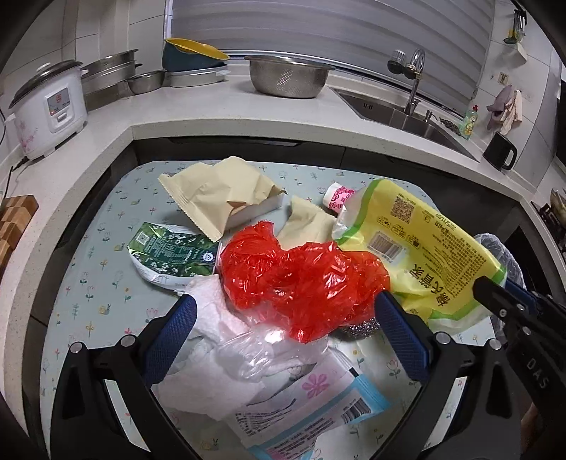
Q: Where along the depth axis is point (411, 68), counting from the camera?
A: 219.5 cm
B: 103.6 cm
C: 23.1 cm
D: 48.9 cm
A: D
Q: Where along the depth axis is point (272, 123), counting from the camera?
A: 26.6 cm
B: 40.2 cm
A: B
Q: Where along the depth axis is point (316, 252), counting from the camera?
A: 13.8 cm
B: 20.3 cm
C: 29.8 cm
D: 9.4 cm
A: A
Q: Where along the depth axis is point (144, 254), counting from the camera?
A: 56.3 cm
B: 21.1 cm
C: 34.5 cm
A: B
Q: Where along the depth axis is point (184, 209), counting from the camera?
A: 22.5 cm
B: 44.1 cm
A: A
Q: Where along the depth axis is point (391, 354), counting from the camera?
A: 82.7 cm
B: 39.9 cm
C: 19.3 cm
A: C
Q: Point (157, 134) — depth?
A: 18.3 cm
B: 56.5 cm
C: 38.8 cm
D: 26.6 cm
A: C
